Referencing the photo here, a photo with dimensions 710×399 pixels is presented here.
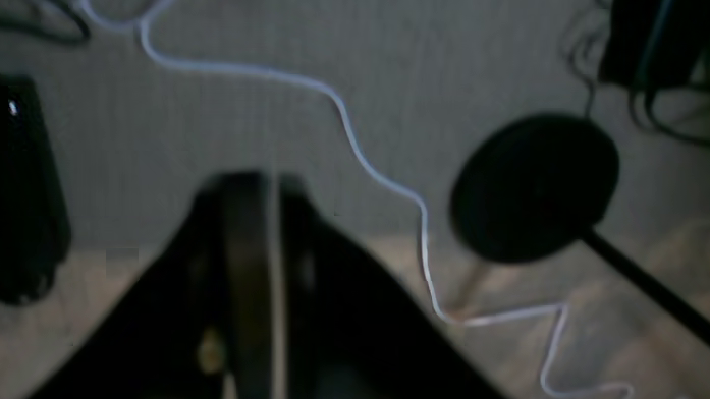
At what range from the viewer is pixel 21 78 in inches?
19.13

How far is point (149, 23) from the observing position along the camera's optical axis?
1.659 feet

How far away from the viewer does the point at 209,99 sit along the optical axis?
0.557m

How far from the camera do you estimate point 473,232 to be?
2.399 ft

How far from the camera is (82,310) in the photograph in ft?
2.070

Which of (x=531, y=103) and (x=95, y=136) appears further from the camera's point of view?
(x=531, y=103)

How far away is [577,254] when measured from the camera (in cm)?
80.0

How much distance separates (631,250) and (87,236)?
0.717 meters

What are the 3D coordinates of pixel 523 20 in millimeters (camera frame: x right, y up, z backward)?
(164, 177, -615)

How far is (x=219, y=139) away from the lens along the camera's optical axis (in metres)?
0.580

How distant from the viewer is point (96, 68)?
1.676 ft

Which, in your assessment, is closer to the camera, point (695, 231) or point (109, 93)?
point (109, 93)

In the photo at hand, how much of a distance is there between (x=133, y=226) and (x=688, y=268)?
0.779 meters

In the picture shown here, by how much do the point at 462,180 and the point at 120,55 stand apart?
40.3 cm

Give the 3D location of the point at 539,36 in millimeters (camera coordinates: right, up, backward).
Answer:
(184, 165, -630)

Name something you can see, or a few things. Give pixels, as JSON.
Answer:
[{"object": "white cable", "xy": [392, 184]}]

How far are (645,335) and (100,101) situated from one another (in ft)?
2.796

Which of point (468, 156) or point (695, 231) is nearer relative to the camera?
point (468, 156)
